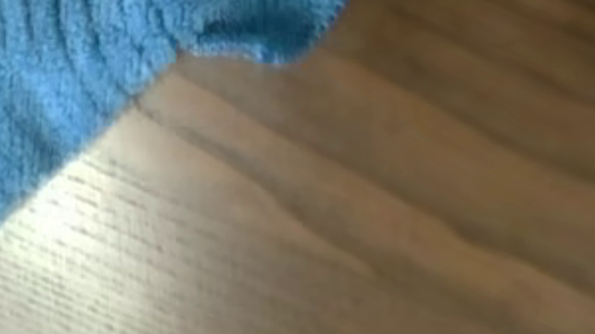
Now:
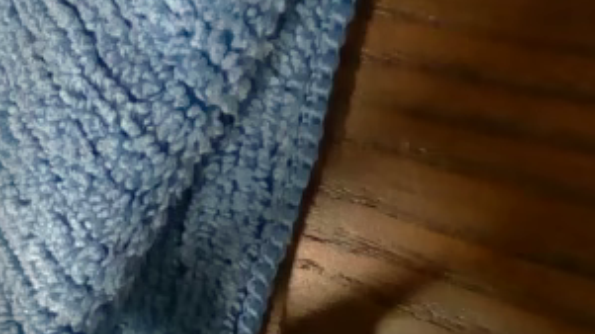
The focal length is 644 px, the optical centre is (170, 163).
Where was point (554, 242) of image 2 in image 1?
out of view
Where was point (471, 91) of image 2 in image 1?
out of view
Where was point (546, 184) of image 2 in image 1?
out of view
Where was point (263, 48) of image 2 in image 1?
out of view
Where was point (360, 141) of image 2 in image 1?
out of view
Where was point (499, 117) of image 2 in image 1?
out of view
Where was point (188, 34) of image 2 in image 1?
out of view
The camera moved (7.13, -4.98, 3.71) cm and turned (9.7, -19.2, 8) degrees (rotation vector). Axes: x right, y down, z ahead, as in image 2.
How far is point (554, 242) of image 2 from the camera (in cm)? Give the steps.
In image 1: out of view, so can't triangulate
Estimated depth ≈ 7.3 cm
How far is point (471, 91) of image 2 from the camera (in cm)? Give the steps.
In image 1: out of view, so can't triangulate
Estimated depth ≈ 7.3 cm
